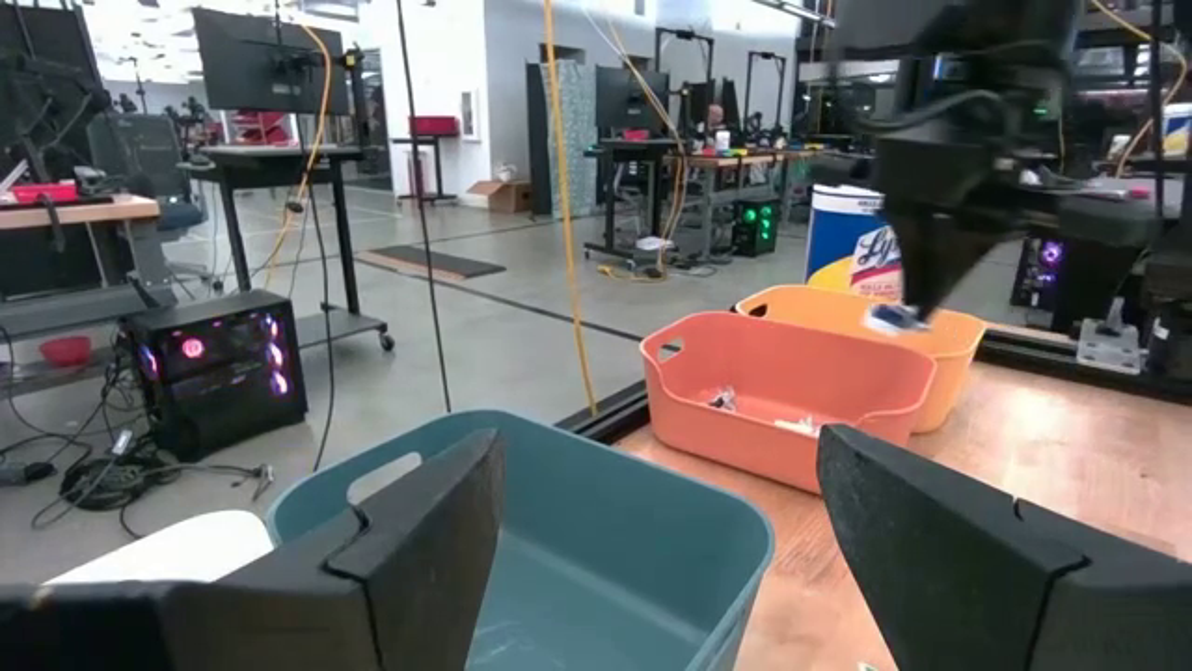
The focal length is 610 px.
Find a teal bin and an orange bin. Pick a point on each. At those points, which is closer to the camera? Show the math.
Teal bin: pixel (636, 548), depth ≈ 31.2 cm
Orange bin: pixel (801, 373), depth ≈ 52.9 cm
Comparison: 31.2 < 52.9
Closer to the camera: teal bin
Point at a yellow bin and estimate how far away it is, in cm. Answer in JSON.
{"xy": [829, 310], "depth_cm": 61.1}
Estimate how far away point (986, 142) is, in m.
0.298
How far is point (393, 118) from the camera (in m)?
4.387
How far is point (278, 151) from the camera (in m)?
2.064
